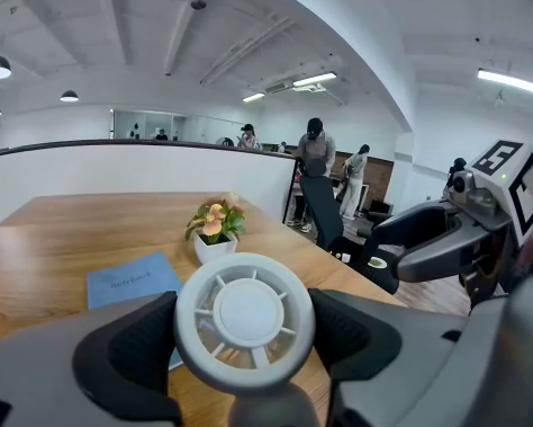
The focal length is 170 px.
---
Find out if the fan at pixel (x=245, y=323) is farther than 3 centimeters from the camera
yes
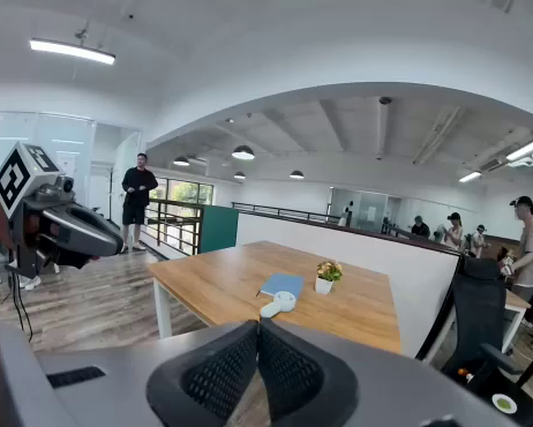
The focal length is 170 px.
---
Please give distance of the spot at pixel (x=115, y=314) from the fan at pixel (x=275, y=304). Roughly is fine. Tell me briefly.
168 centimeters
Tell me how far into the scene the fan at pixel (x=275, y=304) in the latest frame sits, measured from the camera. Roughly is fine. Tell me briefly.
It's about 50 centimeters away.
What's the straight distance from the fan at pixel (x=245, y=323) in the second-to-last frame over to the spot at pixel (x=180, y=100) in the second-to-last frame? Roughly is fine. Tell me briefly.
Close to 632 centimeters.
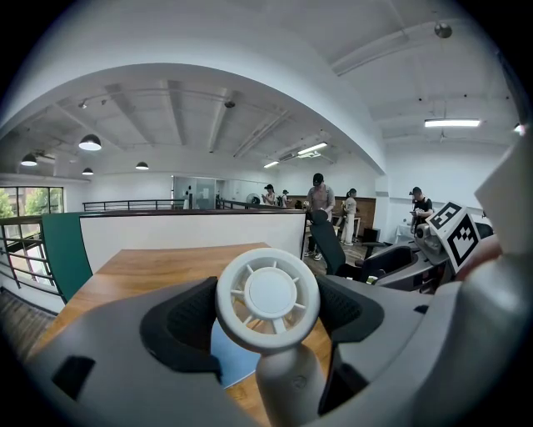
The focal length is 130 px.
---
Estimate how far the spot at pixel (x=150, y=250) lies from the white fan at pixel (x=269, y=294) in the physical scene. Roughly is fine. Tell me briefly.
About 89 centimeters, straight-line.
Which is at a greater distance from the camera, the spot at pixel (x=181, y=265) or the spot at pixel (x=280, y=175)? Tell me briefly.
The spot at pixel (x=280, y=175), by depth.
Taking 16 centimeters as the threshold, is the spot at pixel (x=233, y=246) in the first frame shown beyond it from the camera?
yes
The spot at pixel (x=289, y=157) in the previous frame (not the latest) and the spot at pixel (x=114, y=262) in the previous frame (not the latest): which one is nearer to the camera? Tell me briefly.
That's the spot at pixel (x=114, y=262) in the previous frame (not the latest).
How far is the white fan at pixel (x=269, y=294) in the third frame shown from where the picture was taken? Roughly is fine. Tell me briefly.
Somewhere near 8 centimeters.
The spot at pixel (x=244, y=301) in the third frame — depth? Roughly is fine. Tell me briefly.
Estimated at 7 centimeters.
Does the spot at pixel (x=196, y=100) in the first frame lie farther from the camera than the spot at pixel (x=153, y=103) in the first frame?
yes
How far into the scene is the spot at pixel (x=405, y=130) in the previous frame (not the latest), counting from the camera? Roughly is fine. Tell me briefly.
Roughly 360 centimeters from the viewpoint.
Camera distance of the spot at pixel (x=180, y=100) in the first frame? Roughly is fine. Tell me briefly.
438 centimeters.
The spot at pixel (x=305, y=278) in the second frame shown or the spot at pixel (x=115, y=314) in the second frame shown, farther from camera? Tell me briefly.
My answer is the spot at pixel (x=115, y=314) in the second frame shown.
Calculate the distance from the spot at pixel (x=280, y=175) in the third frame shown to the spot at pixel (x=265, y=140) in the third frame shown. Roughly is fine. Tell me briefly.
About 195 centimeters apart.
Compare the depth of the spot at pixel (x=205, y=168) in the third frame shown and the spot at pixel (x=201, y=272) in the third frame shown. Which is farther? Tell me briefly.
It would be the spot at pixel (x=205, y=168) in the third frame shown.
